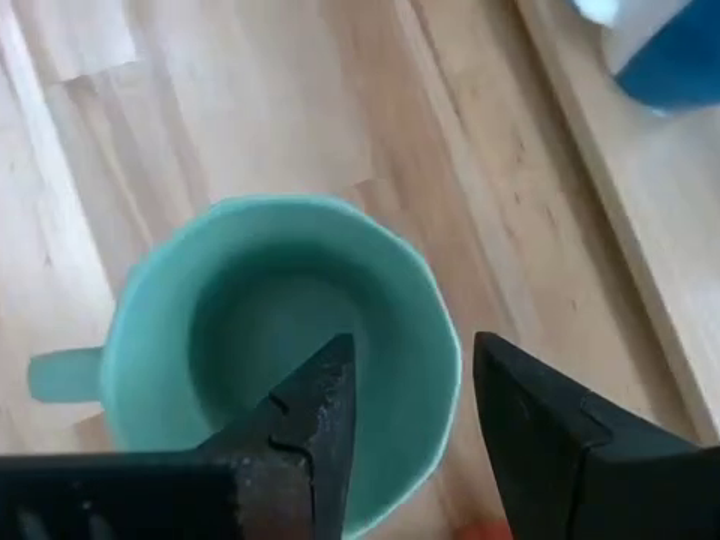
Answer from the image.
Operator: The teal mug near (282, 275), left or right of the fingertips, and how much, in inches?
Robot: From here, 1.5 in to the left.
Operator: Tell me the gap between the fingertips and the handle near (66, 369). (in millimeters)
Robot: It's 95 mm.
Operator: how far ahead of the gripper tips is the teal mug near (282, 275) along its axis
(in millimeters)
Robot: 45 mm.
